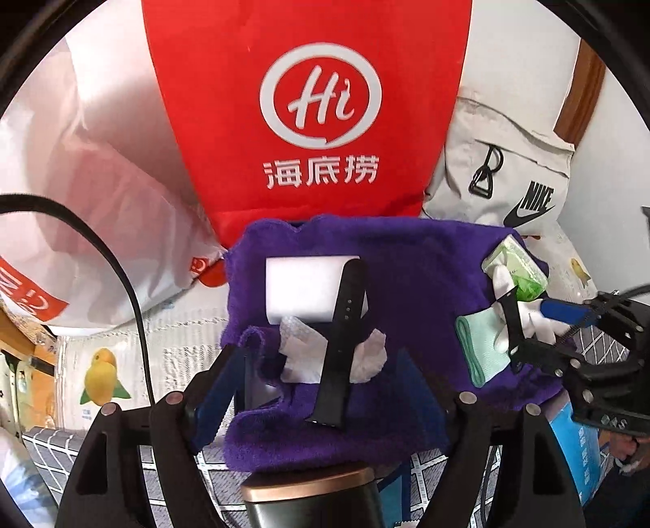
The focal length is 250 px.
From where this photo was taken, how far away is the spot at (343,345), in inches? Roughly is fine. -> 7 in, roughly.
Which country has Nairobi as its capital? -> Kenya
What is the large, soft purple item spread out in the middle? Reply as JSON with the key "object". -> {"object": "towel"}
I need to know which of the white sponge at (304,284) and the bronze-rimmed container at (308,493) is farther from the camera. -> The farther one is the white sponge.
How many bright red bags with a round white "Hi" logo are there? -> One
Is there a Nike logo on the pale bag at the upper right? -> Yes, there is
